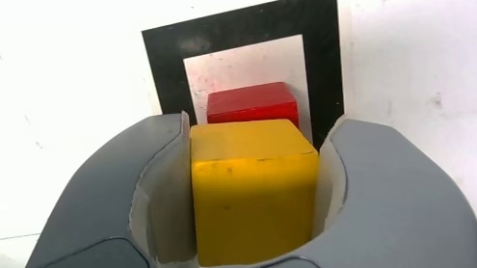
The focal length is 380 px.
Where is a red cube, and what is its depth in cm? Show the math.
Pixel: (269, 101)
Opposite edges: (208, 101), (296, 104)
Span in pixels = sqrt((296 - 208)^2 + (104 - 101)^2) = 88 px
Actual span ≈ 4.3 cm
Depth = focal length * actual span / span in pixels = 380 * 4.3 / 88 = 18.6 cm
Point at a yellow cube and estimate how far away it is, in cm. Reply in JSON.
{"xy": [254, 169], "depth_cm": 11.1}
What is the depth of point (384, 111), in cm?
20.0
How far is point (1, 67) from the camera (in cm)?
20.4
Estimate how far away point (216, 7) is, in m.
0.18
